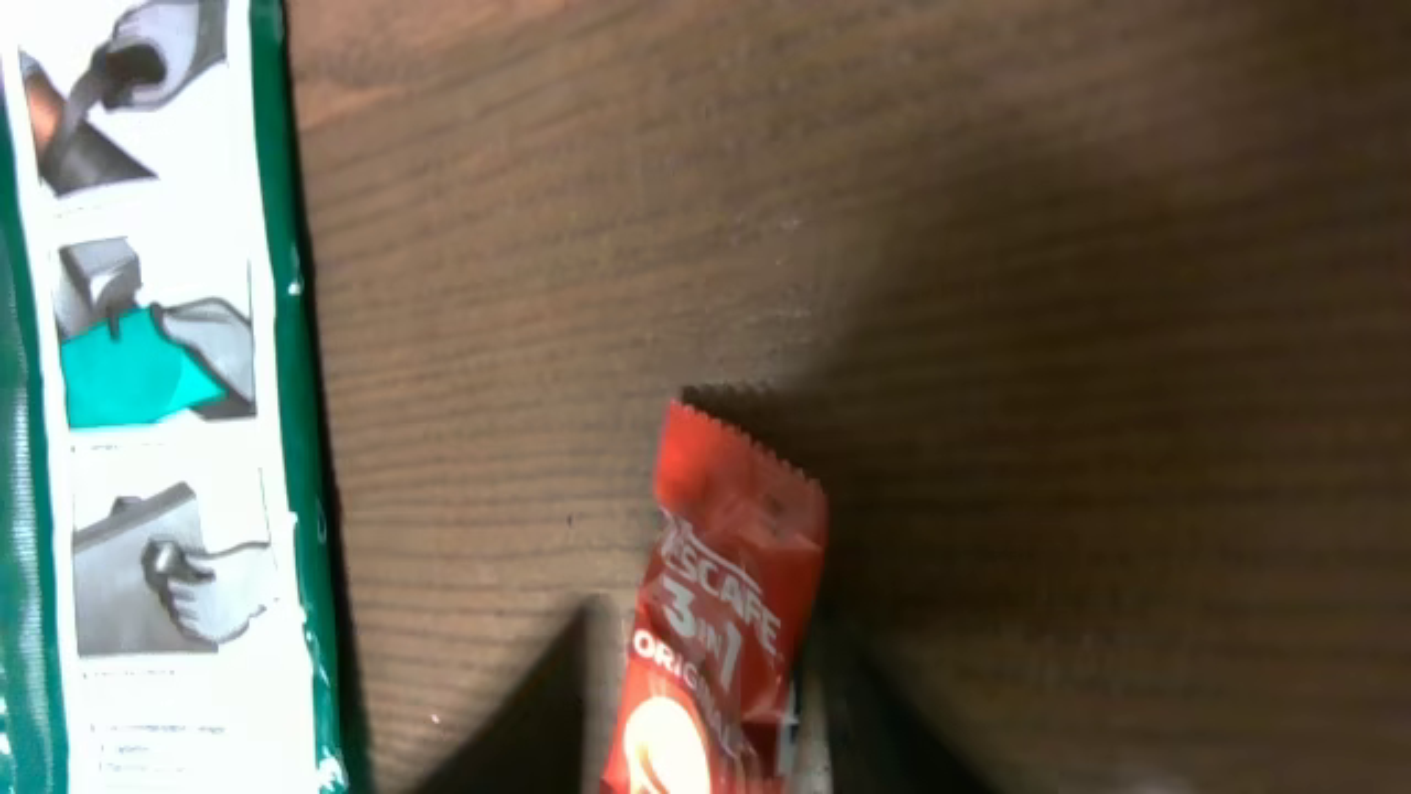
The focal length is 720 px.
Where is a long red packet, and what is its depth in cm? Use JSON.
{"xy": [708, 715], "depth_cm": 8.3}
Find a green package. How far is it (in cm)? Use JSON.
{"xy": [168, 664], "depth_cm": 14.4}
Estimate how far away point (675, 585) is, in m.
0.09
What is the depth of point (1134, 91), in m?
0.08
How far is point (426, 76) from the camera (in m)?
0.12
